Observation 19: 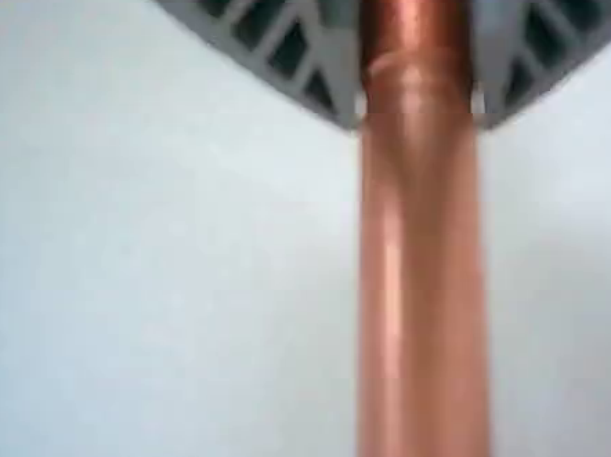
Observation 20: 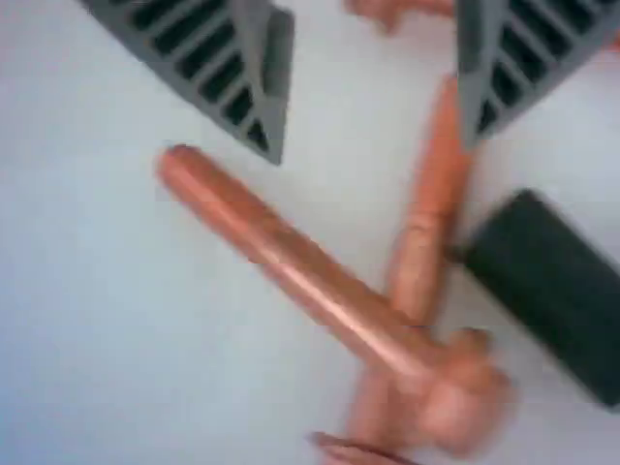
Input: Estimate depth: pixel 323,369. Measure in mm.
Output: 175 mm
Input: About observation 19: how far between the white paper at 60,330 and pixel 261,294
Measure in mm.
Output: 59 mm
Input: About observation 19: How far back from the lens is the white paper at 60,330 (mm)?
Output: 165 mm
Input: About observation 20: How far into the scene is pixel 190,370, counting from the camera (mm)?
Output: 171 mm
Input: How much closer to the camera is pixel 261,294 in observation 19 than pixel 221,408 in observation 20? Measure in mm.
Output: 26 mm
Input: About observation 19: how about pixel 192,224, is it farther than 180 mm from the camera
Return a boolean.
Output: false
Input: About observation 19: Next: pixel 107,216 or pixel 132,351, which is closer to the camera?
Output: pixel 107,216
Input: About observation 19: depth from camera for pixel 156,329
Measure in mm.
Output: 160 mm
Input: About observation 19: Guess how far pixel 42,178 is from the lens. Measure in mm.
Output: 137 mm
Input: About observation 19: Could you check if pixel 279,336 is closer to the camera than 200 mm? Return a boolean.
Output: true
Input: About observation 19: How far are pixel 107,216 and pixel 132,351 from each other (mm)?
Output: 44 mm
